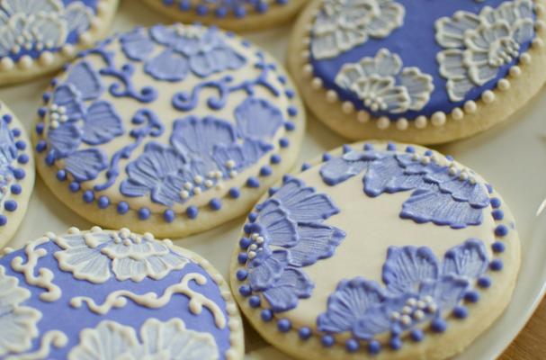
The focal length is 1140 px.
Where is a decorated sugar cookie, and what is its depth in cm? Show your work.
Location: (166, 130)
Edge pixels: (37, 151), (301, 108)
Apparent span = √((301 − 37)² + (151 − 108)²) = 267 px
Real span ≈ 7.4 cm
Distance from the camera = focal length × real span ÷ apparent span = 1140 × 7.4 ÷ 267 = 31.6 cm
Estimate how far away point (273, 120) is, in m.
0.317
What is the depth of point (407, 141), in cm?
31.1
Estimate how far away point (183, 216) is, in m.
0.303
